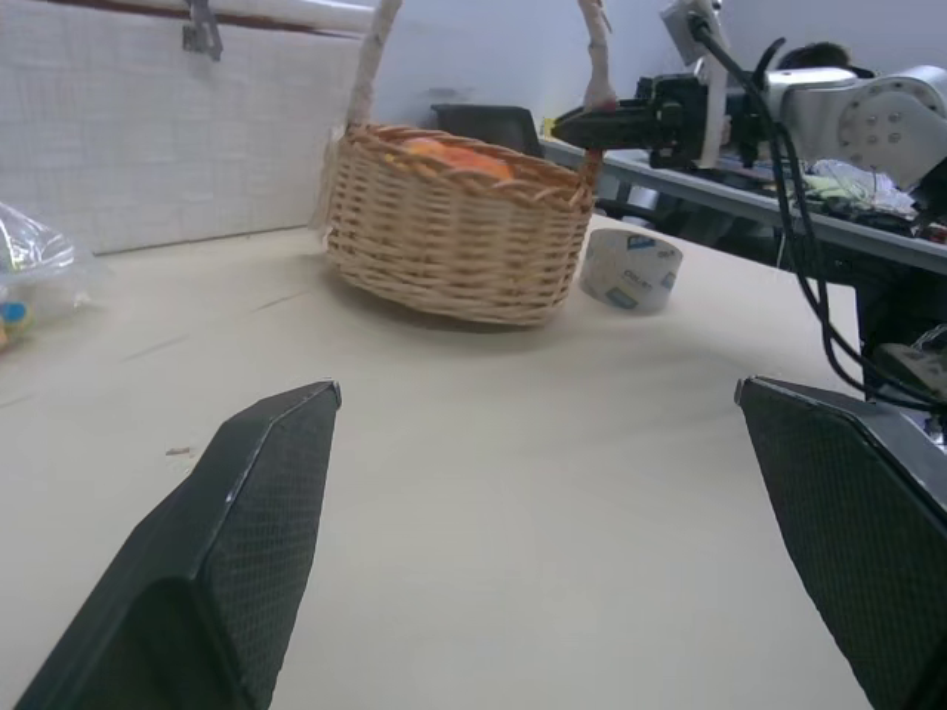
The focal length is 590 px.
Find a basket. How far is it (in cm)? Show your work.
Pixel: (452, 237)
Edge pixels: (343, 134), (589, 214)
Span in pixels = sqrt((589 - 343)^2 + (214 - 134)^2) = 259 px
Real span: about 18.1 cm
Depth = focal length * real span / span in pixels = 590 * 18.1 / 259 = 41.2 cm
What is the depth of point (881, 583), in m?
0.065
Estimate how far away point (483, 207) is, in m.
0.371
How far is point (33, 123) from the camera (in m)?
0.387
